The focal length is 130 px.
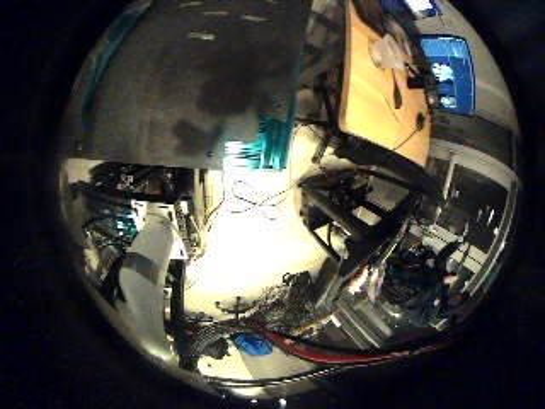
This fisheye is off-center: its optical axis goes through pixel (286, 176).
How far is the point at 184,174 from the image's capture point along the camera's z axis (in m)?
0.539

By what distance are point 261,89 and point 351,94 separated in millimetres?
226

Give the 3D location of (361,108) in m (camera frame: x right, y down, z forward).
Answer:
(0.194, -0.171, 0.289)

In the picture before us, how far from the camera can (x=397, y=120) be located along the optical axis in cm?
39.4

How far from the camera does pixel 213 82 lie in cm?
14.5

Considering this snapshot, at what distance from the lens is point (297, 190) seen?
1.265m

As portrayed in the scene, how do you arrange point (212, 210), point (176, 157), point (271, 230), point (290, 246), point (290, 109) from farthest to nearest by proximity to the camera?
point (290, 246), point (271, 230), point (212, 210), point (290, 109), point (176, 157)

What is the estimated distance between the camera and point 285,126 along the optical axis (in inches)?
8.86

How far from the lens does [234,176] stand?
0.965 meters

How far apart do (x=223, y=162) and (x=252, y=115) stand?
0.087 meters

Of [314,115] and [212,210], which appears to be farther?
[314,115]

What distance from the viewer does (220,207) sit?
0.986 m

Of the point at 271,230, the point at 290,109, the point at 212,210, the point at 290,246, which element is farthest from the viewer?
the point at 290,246

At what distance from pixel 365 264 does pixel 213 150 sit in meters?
0.668

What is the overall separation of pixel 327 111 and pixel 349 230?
0.934 m

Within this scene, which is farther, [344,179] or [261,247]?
[261,247]

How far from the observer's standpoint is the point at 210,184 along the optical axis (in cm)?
92.3

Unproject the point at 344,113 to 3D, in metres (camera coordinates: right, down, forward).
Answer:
(0.134, -0.142, 0.275)

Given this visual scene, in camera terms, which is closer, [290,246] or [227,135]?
[227,135]

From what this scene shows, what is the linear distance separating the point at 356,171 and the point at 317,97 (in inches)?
32.91

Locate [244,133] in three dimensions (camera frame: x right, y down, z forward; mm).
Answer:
(-69, -59, 186)

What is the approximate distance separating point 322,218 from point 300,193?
337mm

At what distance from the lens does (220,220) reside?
1013 millimetres
